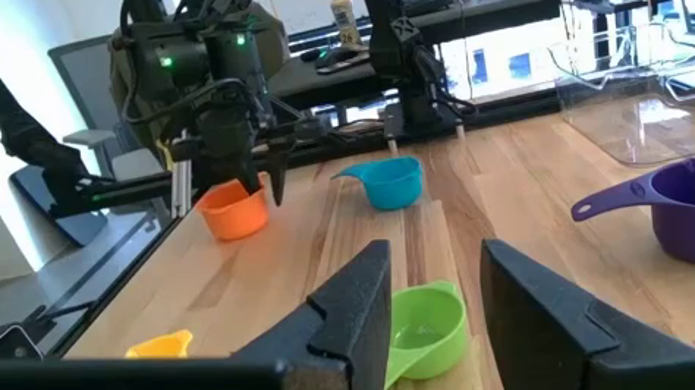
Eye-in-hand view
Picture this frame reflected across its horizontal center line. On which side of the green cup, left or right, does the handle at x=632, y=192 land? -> right
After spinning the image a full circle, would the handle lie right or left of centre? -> right
